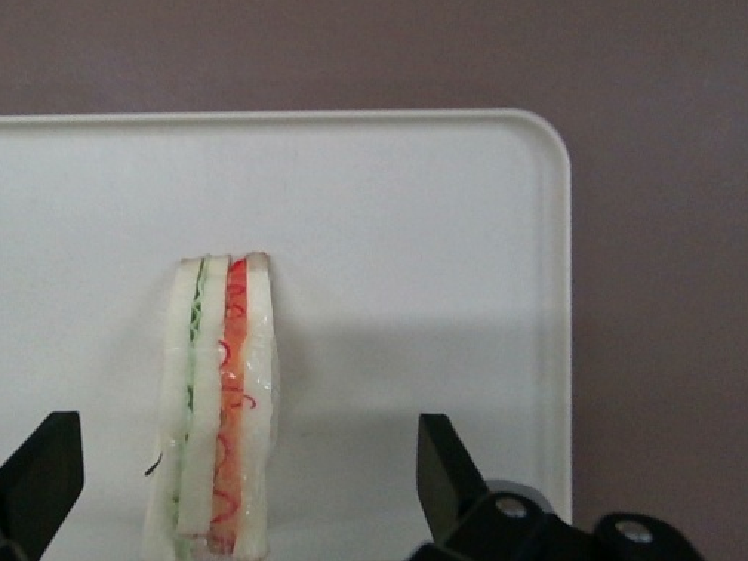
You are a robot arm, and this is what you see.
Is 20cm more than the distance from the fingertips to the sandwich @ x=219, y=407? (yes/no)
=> yes
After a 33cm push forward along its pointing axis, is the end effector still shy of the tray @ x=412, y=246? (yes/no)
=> no
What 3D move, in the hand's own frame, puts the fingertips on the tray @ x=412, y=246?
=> 7.5cm right / 2.3cm up / 15.3cm forward
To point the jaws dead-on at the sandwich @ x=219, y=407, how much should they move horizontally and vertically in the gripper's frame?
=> 2.1cm left / 3.3cm down
